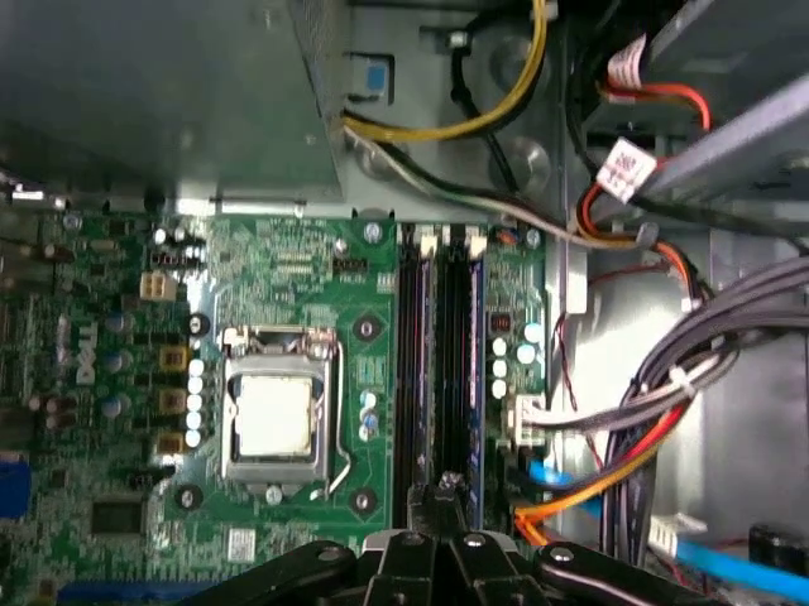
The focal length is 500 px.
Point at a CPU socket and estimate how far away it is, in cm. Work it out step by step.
Location: (279, 366)
Edge pixels: (281, 327), (281, 484)
Apparent span = 484 - 327 = 157 px
Real span ≈ 6.7 cm
Depth = focal length × real span / apparent span = 500 × 6.7 / 157 = 21.3 cm
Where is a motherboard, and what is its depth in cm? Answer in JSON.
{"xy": [234, 388], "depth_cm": 21.5}
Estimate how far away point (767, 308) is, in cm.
16.1
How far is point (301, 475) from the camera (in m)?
0.214
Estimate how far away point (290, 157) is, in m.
0.177
